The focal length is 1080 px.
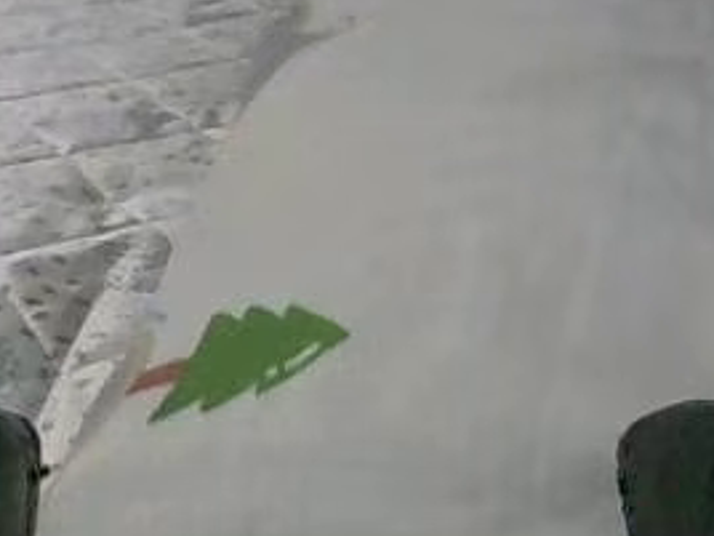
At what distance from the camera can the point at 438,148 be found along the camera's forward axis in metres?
0.294

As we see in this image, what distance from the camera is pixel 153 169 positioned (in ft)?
2.110

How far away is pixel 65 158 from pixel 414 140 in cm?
39.5

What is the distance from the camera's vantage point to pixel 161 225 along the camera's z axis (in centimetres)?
58.5

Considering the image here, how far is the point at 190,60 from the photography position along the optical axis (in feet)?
2.664

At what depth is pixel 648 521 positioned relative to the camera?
0.104 m

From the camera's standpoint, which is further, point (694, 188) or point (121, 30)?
point (121, 30)

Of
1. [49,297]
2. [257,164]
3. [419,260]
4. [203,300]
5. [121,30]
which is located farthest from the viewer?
[121,30]

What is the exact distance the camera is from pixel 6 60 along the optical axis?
78.9 cm

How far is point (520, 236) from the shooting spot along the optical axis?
0.820 ft

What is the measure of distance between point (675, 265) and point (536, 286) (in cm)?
2.8

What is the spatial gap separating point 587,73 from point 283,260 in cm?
9.7

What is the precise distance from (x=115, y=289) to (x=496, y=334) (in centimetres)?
33.5

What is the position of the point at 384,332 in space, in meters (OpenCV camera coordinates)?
(0.006, 0.014, 0.239)

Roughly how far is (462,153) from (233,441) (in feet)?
0.335

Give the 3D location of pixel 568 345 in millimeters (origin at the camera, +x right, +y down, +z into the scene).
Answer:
(42, 16, 220)

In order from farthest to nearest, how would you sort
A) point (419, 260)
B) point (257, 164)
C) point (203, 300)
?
point (257, 164) > point (203, 300) > point (419, 260)

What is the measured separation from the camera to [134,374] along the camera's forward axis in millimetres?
273

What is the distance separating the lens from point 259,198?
12.70 inches

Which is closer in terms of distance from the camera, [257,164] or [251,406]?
[251,406]

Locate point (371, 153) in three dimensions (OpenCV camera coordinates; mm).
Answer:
(3, -31, 307)

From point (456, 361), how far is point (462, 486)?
0.100 ft

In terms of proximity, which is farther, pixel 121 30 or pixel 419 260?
pixel 121 30
